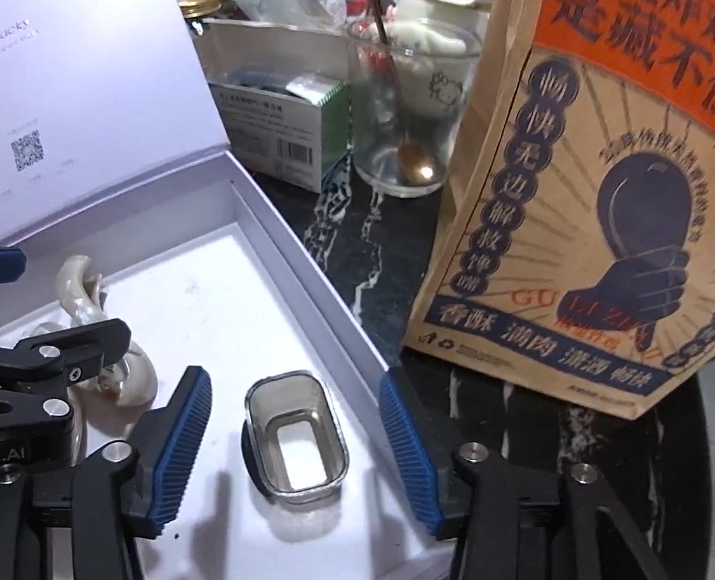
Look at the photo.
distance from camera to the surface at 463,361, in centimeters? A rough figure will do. roughly 19 cm
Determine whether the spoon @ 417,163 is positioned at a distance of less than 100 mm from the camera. no
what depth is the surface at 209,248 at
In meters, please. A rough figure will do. roughly 0.23 m
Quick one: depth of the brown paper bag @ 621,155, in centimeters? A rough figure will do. roughly 9 cm
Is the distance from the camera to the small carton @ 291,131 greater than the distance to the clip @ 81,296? yes
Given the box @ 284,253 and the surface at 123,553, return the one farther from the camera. the box @ 284,253
